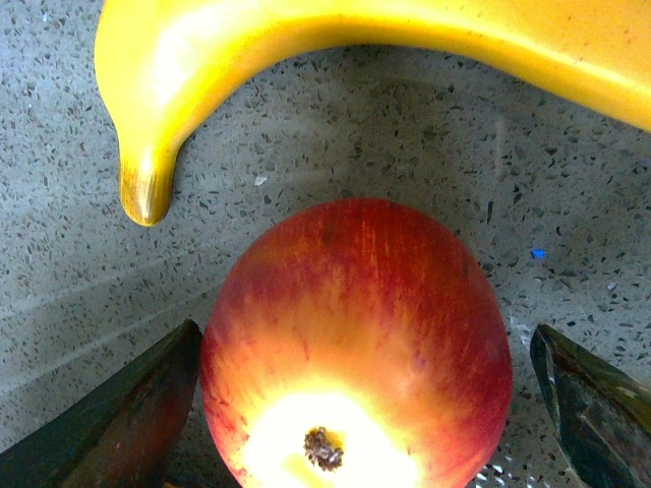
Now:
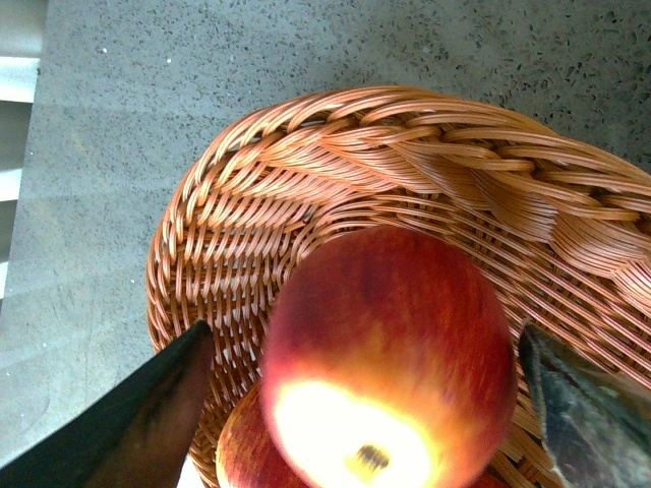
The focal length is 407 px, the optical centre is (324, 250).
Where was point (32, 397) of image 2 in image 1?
out of view
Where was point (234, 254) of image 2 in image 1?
out of view
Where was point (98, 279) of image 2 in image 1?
out of view
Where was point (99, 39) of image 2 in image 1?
out of view
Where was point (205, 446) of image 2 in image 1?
out of view
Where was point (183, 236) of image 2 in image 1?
out of view
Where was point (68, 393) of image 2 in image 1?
out of view
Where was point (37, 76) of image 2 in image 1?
out of view
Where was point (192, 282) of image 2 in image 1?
out of view
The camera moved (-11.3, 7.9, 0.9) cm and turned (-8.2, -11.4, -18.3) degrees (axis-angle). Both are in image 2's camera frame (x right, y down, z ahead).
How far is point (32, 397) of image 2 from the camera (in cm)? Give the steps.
In image 1: out of view, so can't triangulate
Depth by eye ≈ 50.8 cm
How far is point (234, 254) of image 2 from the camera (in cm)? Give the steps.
In image 1: out of view, so can't triangulate
Depth by eye ≈ 21.1 cm
